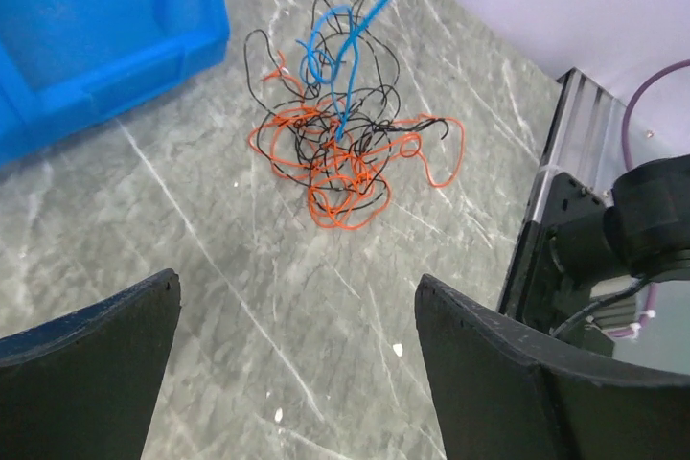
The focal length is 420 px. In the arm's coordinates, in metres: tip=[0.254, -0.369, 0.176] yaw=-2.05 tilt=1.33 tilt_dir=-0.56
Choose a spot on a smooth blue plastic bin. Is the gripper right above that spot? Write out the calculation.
Smooth blue plastic bin: at (32, 67)
Spot straight below the gripper: (228, 346)
Offset right in the picture ≈ -0.163 m
Offset up in the picture ≈ 0.184 m
Picture right, in the arm's axes = (cos(yaw), sin(yaw)) = (cos(-2.05), sin(-2.05)) = (-0.461, -0.887)
Picture up, in the arm's axes = (-sin(yaw), cos(yaw)) = (0.887, -0.461)
Move = offset right · picture right + offset up · picture up = -0.163 · (-0.461, -0.887) + 0.184 · (0.887, -0.461) = (0.238, 0.060) m
New position = tip + move = (0.254, -0.369) + (0.238, 0.060) = (0.492, -0.309) m
Length of the move = √(0.238² + 0.060²) = 0.245 m
Lined up (within 0.02 m)? 0.245 ≥ 0.02, so no
